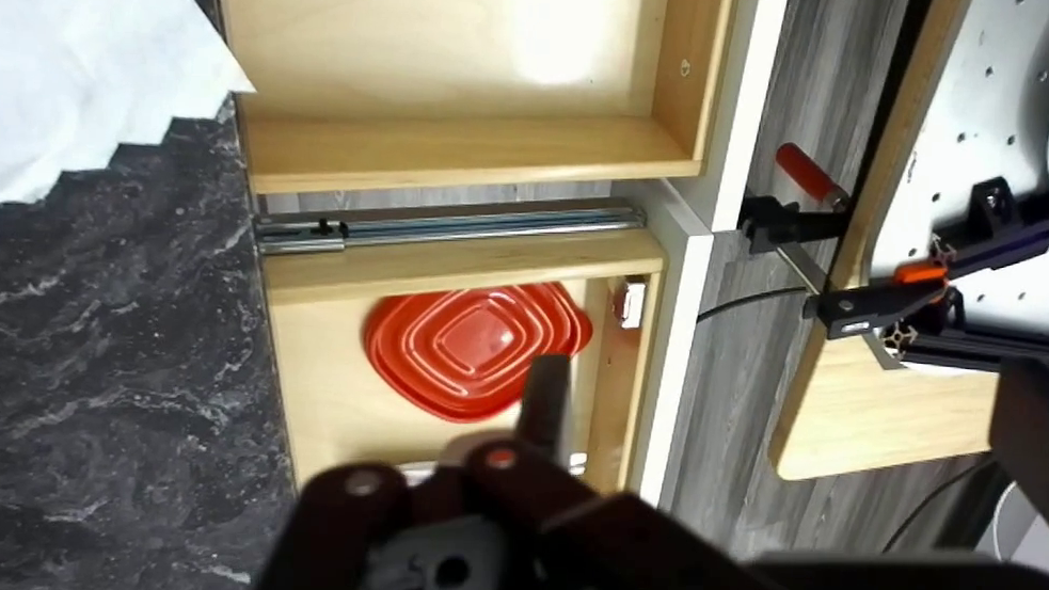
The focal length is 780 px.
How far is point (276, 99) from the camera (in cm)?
49.5
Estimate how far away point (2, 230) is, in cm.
34.0
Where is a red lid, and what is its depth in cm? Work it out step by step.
Pixel: (457, 339)
Edge pixels: (372, 365), (585, 345)
Apparent size = √((585 − 372)² + (365 − 345)²) = 214 px
Physical size ≈ 17.5 cm
Distance = focal length × physical size / apparent size = 780 × 17.5 / 214 = 63.8 cm
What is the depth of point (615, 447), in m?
0.69
